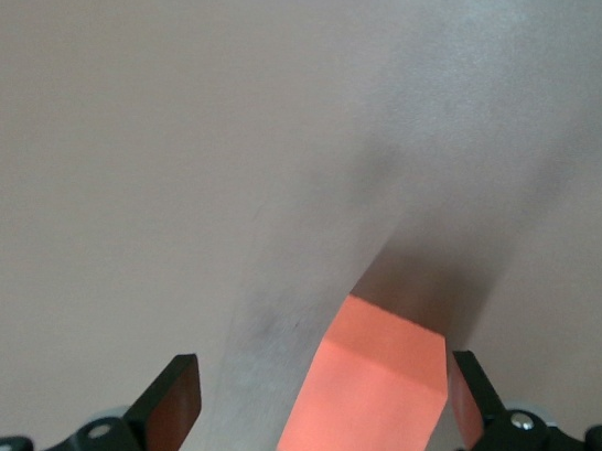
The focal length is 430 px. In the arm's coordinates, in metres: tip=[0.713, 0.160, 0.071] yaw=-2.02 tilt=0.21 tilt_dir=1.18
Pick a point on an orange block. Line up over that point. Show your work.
Orange block: at (371, 399)
Spot straight below the gripper: (363, 291)
Error right in the image ≈ 0.014 m
Error up in the image ≈ -0.025 m
Image right, in the arm's axes = (cos(yaw), sin(yaw)) = (cos(-2.02), sin(-2.02)) = (-0.434, -0.901)
Image up, in the arm's axes = (-sin(yaw), cos(yaw)) = (0.901, -0.434)
Move = error right · image right + error up · image up = 0.014 · (-0.434, -0.901) + (-0.025) · (0.901, -0.434) = (-0.029, -0.002) m
Goal = tip + move = (0.713, 0.160) + (-0.029, -0.002) = (0.684, 0.158) m
Distance to move = √((-0.029)² + (-0.002)²) = 0.029 m
Lined up already (within 0.02 m)? 0.029 ≥ 0.02, so no
